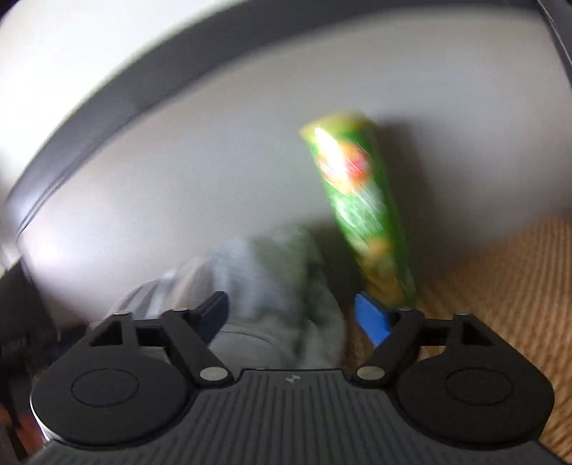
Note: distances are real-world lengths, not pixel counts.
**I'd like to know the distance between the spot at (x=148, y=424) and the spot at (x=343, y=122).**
25.0 cm

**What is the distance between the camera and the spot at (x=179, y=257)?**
37.9 cm

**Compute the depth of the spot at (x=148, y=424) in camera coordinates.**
3.9 cm

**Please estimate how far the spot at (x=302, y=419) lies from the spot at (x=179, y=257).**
37.7 cm

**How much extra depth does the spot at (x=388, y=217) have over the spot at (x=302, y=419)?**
20.2 cm

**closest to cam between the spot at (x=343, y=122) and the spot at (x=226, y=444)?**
The spot at (x=226, y=444)

